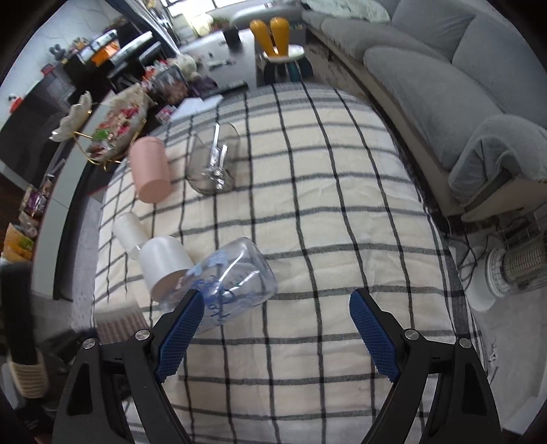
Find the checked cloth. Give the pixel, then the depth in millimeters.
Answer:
[325, 204], 261 millimeters

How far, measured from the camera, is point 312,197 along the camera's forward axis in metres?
0.268

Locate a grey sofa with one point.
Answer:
(444,85)

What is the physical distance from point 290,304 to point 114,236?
34.3 centimetres

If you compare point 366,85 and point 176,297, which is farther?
point 366,85

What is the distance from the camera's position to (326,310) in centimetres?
21.7

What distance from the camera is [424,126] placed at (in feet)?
1.520

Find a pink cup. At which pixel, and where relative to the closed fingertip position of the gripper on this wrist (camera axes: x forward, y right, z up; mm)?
[150,170], offset (143, -196, 136)

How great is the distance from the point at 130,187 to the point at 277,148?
307 millimetres

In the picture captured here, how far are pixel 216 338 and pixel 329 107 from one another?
40.6 centimetres

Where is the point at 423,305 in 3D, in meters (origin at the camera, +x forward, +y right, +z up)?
(0.192, 0.171, -0.083)

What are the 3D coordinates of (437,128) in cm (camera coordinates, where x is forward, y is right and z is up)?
(41.0, 45.9, 30.3)

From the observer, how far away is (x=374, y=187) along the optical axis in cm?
25.6

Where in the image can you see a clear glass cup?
(214, 160)

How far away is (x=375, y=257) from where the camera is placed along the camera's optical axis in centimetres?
22.6

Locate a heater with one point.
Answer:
(513, 266)

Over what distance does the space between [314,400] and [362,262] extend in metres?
0.172

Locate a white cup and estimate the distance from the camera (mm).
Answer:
(164, 263), 206 mm

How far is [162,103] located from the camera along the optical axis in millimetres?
605

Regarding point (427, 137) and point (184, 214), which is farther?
point (427, 137)

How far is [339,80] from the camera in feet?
3.575

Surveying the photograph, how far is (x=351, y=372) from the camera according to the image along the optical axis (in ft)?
0.613

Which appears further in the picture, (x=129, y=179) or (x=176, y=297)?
(x=129, y=179)
